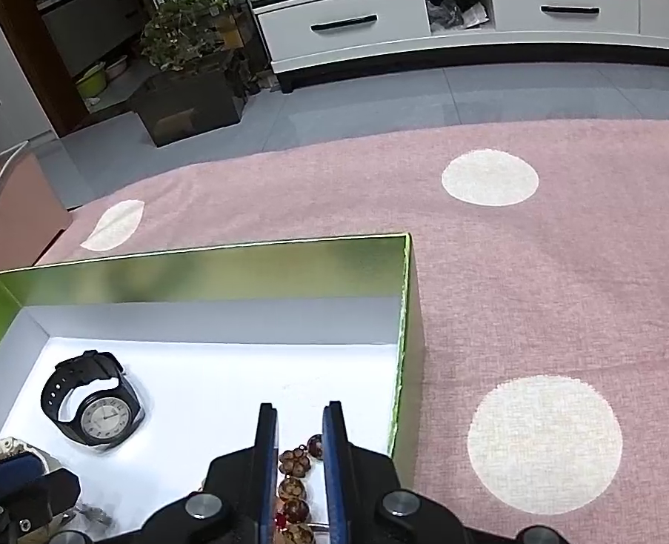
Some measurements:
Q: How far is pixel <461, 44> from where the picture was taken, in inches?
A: Depth: 57.8 inches.
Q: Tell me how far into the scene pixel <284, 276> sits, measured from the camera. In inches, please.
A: It's about 8.1 inches away.
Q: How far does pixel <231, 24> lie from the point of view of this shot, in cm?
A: Depth: 159.1 centimeters.
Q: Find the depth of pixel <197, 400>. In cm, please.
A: Its depth is about 23.1 centimeters.
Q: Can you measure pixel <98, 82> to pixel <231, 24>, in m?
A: It's about 1.652 meters.
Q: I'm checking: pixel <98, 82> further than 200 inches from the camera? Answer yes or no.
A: no
